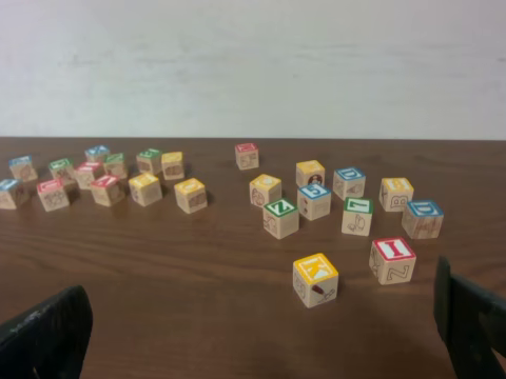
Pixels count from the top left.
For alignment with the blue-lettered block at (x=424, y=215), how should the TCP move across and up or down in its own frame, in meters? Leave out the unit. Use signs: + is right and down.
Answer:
(+0.175, +0.103)
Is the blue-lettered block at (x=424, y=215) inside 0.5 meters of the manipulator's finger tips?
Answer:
yep
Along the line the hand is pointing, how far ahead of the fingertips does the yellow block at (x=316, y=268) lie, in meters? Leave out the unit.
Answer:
0.172
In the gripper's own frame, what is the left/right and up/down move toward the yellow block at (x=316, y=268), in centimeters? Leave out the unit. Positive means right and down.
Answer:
(+5.2, +11.8)
